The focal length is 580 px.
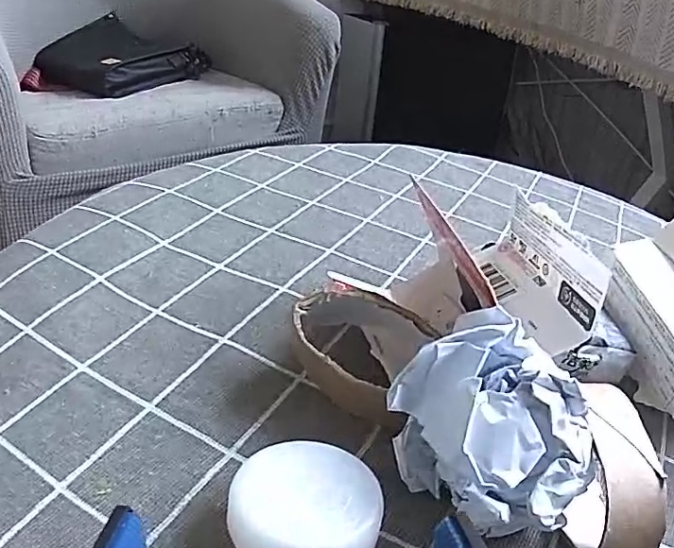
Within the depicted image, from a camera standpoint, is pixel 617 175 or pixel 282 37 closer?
pixel 282 37

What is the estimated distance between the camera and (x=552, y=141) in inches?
62.75

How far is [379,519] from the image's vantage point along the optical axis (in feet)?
0.439

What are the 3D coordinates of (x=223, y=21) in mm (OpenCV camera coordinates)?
(-232, -559, 1168)

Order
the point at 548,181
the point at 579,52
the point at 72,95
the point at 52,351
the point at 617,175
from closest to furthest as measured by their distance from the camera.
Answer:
the point at 52,351, the point at 548,181, the point at 579,52, the point at 72,95, the point at 617,175

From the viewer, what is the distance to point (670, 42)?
777mm

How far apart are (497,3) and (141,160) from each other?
2.586ft

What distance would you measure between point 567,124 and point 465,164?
1318 mm

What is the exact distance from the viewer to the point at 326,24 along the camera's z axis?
1.024 m

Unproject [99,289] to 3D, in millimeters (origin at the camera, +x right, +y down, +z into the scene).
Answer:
(-95, 4, 222)

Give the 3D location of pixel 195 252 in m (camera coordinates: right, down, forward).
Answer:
(-0.063, -0.010, 0.256)

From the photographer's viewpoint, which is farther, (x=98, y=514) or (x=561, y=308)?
(x=561, y=308)

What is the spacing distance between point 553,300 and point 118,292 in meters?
0.167

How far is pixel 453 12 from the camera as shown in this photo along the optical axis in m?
1.237

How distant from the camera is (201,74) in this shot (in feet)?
3.855

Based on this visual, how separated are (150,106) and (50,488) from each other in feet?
3.073

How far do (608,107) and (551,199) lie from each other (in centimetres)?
125.1

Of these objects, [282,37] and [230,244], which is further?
[282,37]

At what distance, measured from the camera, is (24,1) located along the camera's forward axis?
3.528 ft

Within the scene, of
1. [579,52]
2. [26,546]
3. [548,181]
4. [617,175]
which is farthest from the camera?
[617,175]

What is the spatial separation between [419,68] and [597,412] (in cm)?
150.9

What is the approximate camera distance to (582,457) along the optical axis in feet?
0.448

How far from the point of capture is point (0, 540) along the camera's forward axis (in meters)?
0.124
